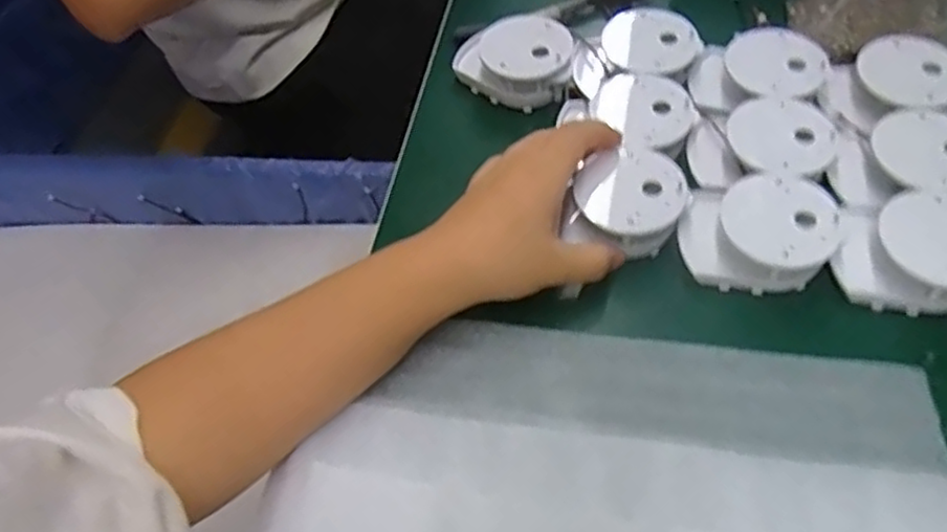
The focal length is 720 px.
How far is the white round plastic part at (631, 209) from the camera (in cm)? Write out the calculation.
Opposite edges: (577, 172), (673, 232)
True size ≈ 6.7 cm
Size in the image = √((673 − 577)² + (232 − 172)²) = 113 px
Distance = focal length × true size / size in the image = 720 × 6.7 / 113 = 42.7 cm
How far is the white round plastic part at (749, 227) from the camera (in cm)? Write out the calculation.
Opposite edges: (677, 234), (840, 234)
True size ≈ 9.4 cm
Size in the image = 840 − 677 = 163 px
Distance = focal length × true size / size in the image = 720 × 9.4 / 163 = 41.5 cm
